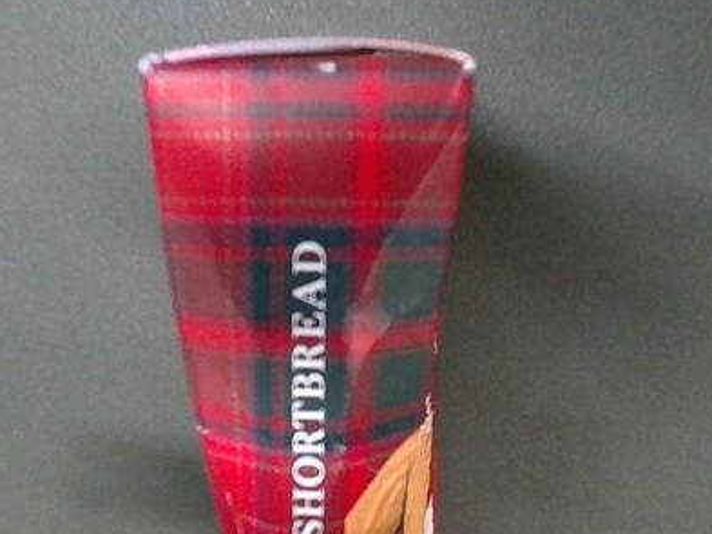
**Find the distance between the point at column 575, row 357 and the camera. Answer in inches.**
About 7.9 in from the camera.

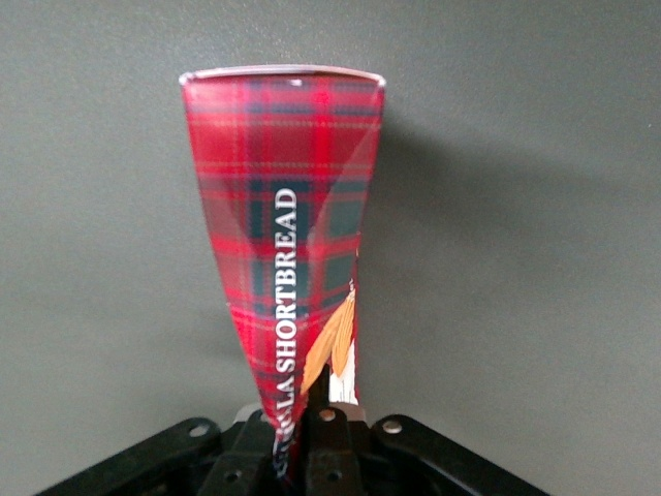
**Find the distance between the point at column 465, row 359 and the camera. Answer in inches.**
About 8.6 in from the camera.

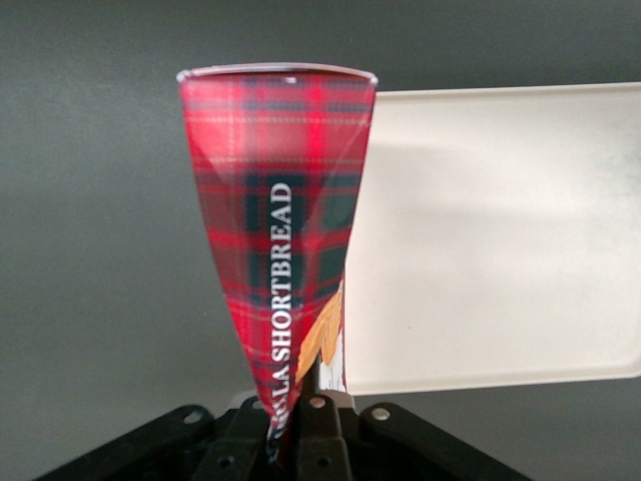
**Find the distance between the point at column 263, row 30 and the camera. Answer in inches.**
About 11.7 in from the camera.

